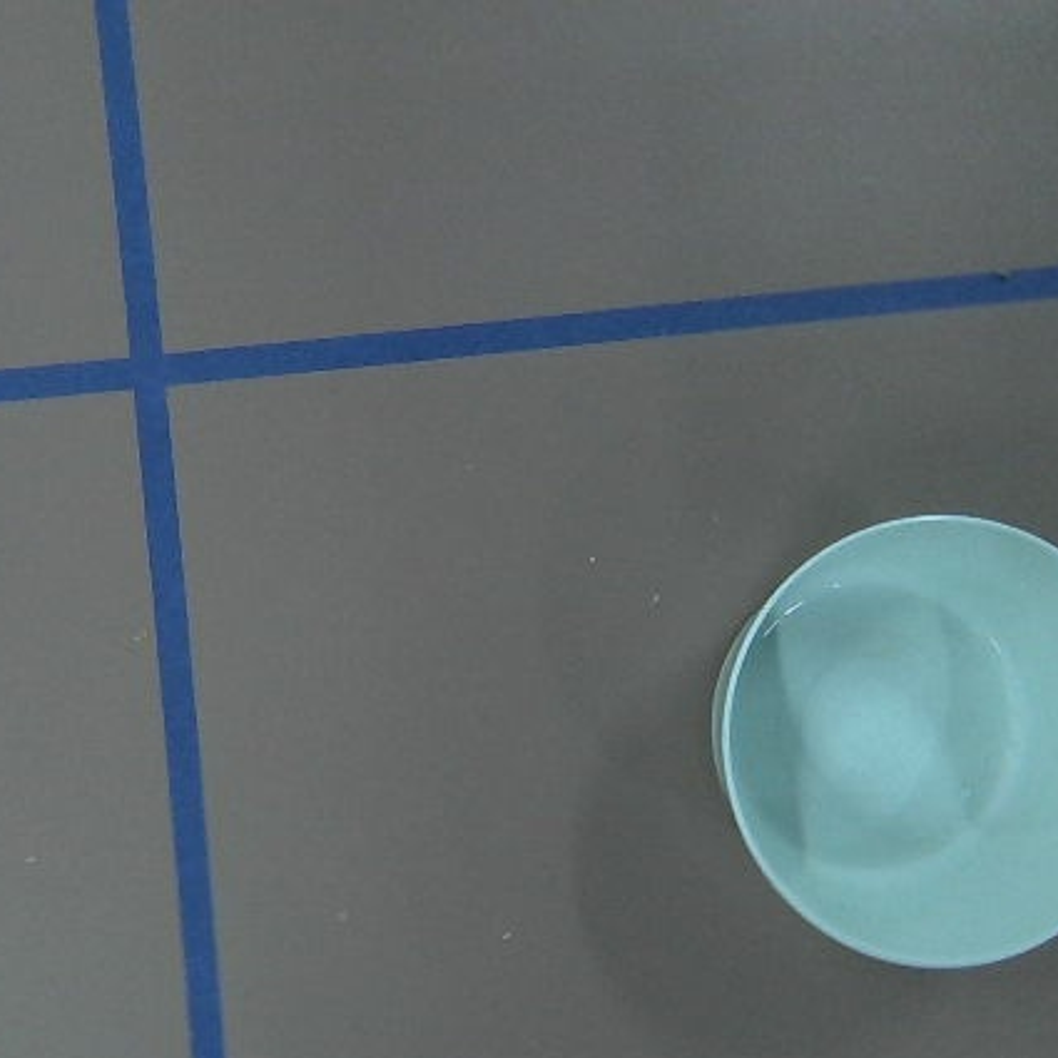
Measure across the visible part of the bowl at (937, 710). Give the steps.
Actual size: about 12.1 cm
Edge pixels: (841, 540), (1042, 941)
Size in pixels = sqrt((1042 - 841)^2 + (941 - 540)^2) = 449 px
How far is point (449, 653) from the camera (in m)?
0.360
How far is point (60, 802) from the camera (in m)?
0.356
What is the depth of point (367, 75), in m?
0.363
